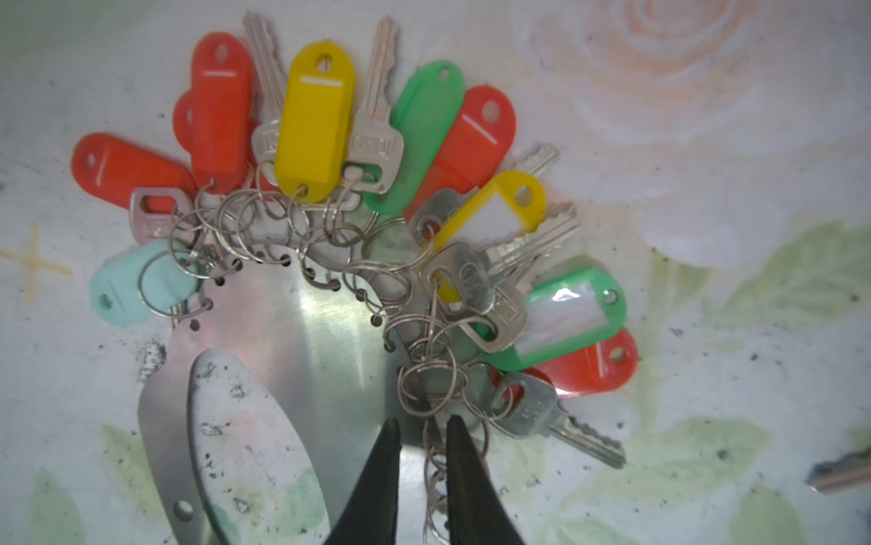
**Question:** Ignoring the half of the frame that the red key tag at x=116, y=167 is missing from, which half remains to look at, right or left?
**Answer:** Left.

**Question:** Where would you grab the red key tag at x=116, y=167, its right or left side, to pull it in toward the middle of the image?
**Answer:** Right.

